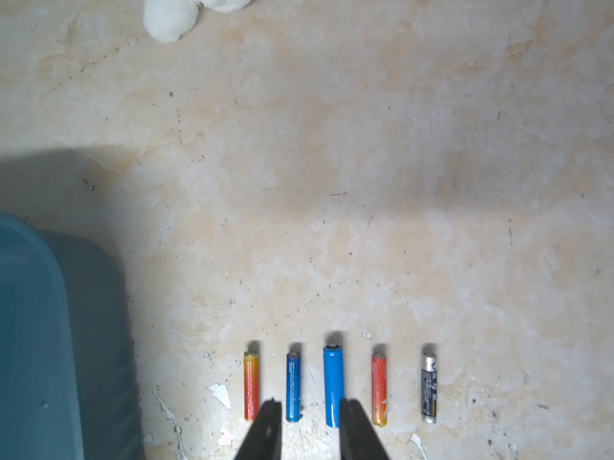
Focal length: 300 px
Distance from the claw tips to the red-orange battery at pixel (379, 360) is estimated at 126 millimeters.
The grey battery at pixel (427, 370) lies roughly 144 millimeters from the fingertips.
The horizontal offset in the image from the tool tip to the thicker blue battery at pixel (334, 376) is 25 millimeters right.
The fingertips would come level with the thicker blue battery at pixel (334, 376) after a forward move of 84 millimeters.
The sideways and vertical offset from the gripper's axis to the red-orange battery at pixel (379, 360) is 56 millimeters right and 69 millimeters down.
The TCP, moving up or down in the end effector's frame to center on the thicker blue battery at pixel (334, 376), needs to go 76 millimeters down.
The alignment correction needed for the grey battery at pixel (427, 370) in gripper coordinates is 88 millimeters right and 74 millimeters down.
